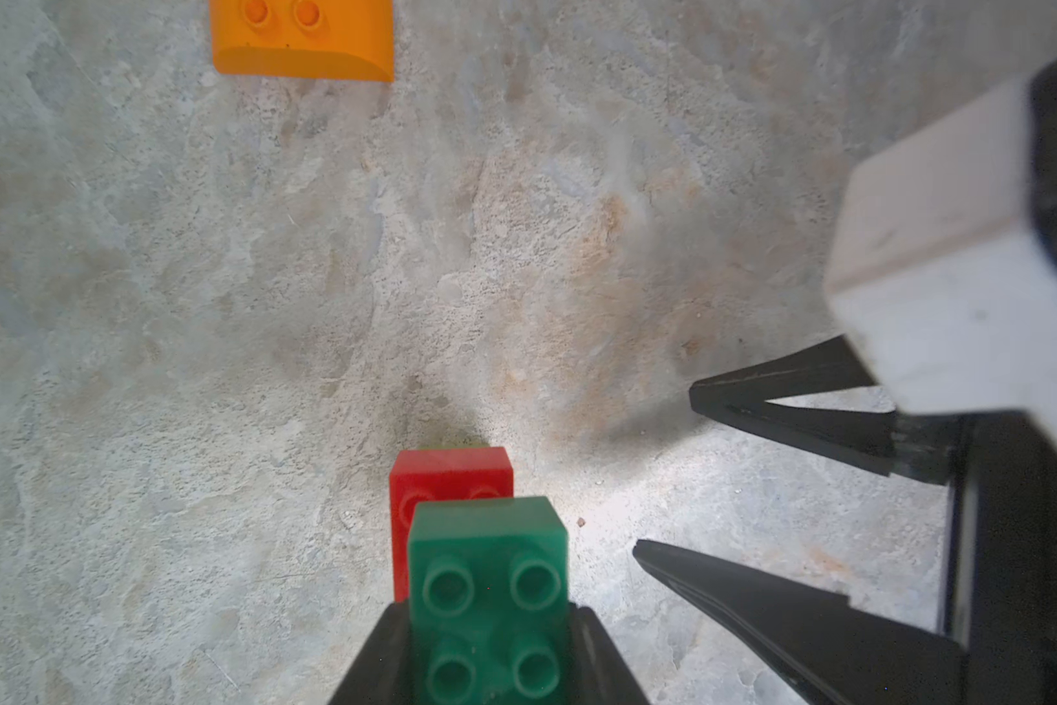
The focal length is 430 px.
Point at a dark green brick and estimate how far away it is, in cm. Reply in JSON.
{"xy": [489, 548], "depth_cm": 7.7}
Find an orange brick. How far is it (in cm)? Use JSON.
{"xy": [295, 21], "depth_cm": 13.4}
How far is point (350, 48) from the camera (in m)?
0.142
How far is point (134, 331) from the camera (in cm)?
16.3
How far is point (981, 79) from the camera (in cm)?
17.7
